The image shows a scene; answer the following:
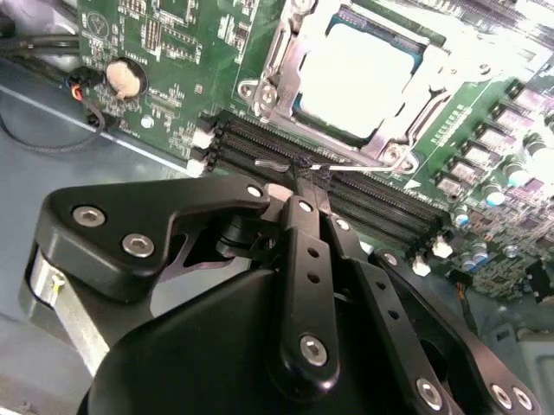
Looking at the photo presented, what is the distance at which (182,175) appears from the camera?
0.21 meters

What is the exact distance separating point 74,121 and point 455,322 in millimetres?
228

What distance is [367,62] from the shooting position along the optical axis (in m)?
0.15

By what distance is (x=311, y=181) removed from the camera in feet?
0.48

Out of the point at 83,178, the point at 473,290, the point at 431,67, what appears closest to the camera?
the point at 431,67

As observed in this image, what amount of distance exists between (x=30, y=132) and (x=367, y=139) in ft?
0.62

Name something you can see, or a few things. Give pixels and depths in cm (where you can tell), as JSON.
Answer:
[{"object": "cpu cover", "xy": [281, 56], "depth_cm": 15.8}, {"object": "thin wire locking lever", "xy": [363, 169]}]

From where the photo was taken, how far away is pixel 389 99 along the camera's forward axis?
0.513 feet

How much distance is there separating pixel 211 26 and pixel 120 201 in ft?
0.39

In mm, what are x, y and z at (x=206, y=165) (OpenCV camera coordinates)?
(-40, -23, 201)

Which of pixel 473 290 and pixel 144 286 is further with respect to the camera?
pixel 473 290

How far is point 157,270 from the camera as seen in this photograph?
69 millimetres

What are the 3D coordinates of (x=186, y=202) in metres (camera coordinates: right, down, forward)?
(-0.023, -0.001, 0.090)

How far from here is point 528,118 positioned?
146mm

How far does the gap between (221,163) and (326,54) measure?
0.296ft

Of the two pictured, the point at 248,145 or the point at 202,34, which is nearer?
the point at 202,34

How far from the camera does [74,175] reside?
187 millimetres

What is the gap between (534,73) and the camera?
14.1 cm
